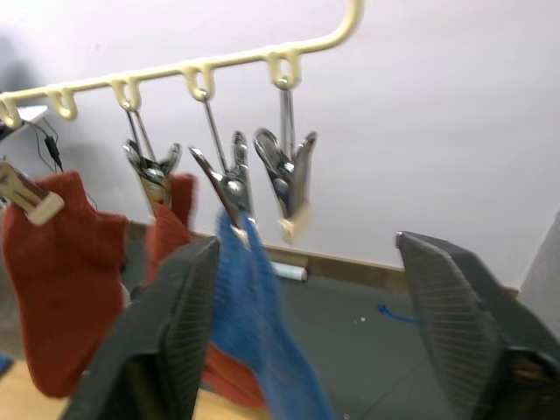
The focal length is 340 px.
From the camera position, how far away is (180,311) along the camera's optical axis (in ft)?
0.224

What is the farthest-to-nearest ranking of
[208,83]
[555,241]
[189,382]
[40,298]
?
[555,241], [40,298], [208,83], [189,382]

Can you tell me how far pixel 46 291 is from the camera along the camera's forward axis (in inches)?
10.09

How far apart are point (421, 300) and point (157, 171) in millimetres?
167

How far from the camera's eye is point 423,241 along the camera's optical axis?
0.303 feet

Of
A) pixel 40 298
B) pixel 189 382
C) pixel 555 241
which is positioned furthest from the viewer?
pixel 555 241

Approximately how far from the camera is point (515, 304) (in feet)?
0.219

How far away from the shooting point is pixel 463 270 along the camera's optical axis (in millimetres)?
74

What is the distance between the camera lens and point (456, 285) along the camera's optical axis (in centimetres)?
7.3

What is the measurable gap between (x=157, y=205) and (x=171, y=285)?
15.1cm

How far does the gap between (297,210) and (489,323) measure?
0.454 ft

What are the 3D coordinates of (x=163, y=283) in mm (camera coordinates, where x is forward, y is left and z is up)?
(75, 26, -17)

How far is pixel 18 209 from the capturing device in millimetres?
224

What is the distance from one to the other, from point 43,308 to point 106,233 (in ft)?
0.232

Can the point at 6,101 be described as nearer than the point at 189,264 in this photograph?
No

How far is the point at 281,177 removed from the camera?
186 millimetres

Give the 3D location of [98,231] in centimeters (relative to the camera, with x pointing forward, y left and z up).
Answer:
(27.9, 14.9, -2.0)

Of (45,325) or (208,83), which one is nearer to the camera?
(208,83)

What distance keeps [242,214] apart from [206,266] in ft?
0.341

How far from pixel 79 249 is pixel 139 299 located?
0.240 meters

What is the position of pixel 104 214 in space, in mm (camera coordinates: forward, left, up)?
(285, 147, -6)

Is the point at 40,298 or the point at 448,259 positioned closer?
the point at 448,259

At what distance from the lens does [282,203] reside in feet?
0.637
